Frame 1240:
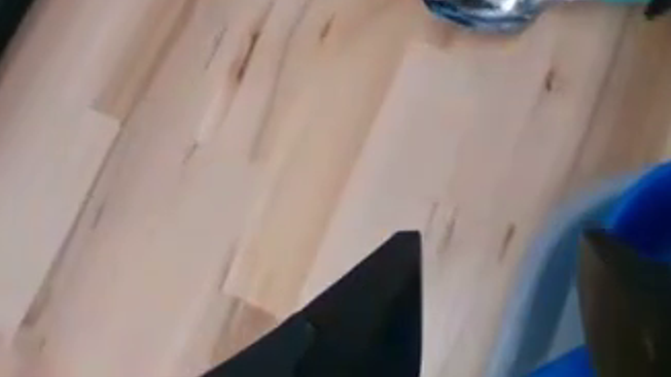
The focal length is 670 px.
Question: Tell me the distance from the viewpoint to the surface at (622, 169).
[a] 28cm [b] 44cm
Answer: [a]

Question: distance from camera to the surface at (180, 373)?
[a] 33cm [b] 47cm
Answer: [a]

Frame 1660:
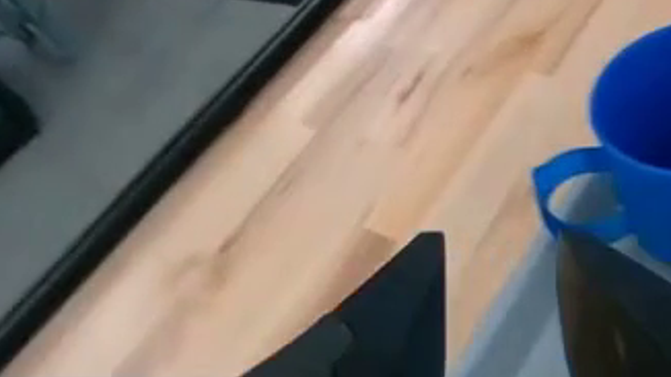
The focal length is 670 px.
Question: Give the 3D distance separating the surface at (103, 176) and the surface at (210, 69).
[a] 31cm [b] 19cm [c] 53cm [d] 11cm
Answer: [c]

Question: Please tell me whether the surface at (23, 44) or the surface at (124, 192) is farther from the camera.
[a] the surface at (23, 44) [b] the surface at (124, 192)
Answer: [a]

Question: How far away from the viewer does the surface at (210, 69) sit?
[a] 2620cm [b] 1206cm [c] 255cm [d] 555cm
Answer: [c]

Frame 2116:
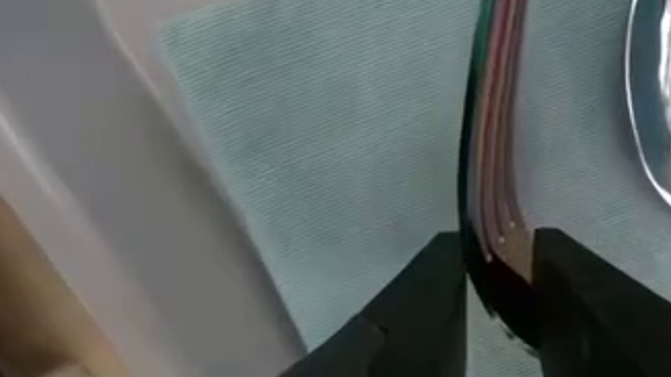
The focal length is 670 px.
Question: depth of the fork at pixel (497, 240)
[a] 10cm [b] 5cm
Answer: [a]

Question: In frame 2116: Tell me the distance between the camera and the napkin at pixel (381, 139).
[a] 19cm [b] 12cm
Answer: [b]

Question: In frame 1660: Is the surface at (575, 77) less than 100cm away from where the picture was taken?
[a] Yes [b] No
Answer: [a]

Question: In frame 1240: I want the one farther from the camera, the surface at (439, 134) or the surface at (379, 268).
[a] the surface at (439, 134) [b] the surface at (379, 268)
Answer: [a]

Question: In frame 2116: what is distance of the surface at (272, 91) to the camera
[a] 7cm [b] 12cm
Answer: [b]

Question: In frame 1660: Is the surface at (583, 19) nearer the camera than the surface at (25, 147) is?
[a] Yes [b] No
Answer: [a]

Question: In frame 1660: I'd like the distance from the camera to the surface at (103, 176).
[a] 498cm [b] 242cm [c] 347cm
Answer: [b]

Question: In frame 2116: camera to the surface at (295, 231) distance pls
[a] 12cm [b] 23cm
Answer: [a]

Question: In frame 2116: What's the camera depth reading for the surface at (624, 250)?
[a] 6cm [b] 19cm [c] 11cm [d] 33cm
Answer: [c]

